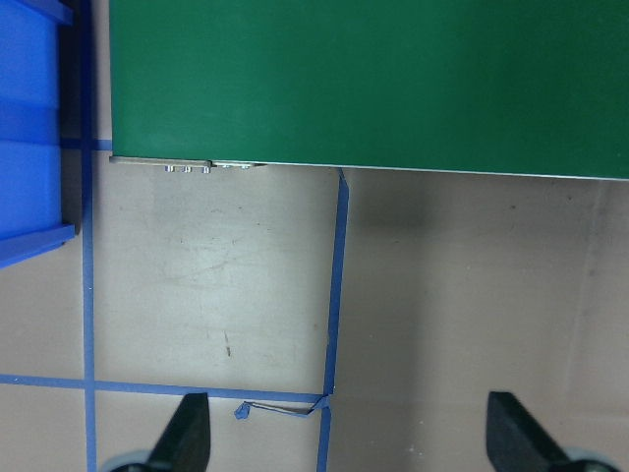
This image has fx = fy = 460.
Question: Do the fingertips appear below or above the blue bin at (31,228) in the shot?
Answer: In the shot, the fingertips are below the blue bin at (31,228).

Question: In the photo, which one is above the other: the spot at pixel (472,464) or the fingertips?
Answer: In the photo, the fingertips are above the spot at pixel (472,464).

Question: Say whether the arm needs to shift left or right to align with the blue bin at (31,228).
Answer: That's left.

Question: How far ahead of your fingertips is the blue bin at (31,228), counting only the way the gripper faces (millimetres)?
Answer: 224 mm from the fingertips.

